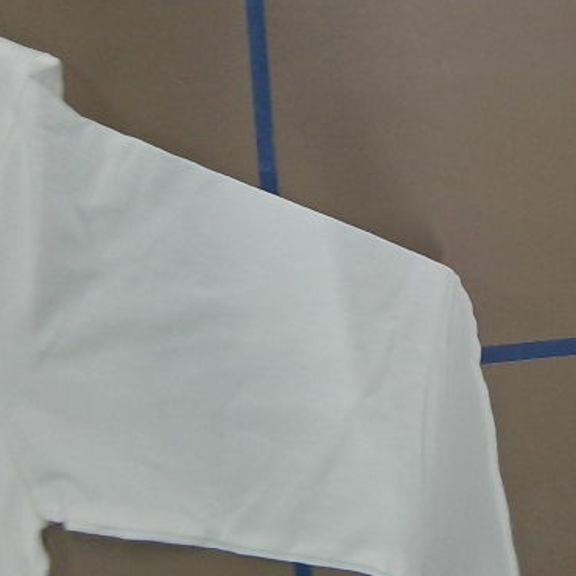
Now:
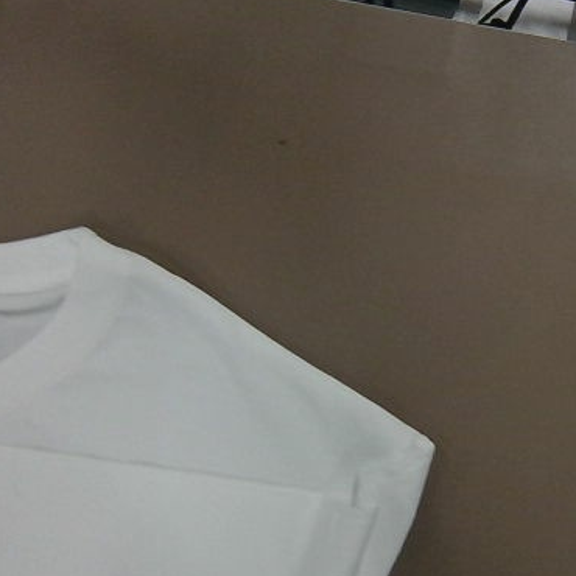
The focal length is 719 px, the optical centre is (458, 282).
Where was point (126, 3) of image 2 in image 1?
out of view
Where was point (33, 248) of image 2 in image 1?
out of view
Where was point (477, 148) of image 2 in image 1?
out of view
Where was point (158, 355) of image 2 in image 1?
out of view
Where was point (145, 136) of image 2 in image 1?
out of view
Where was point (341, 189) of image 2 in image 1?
out of view
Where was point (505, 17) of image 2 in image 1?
out of view
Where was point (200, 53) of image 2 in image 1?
out of view
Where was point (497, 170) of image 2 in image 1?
out of view
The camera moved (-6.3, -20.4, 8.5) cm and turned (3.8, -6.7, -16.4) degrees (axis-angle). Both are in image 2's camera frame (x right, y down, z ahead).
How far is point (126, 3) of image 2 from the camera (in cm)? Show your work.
Match in image 1: out of view, so can't triangulate
Depth ≈ 37.8 cm
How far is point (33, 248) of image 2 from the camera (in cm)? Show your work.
Match in image 1: out of view, so can't triangulate
Depth ≈ 36.9 cm
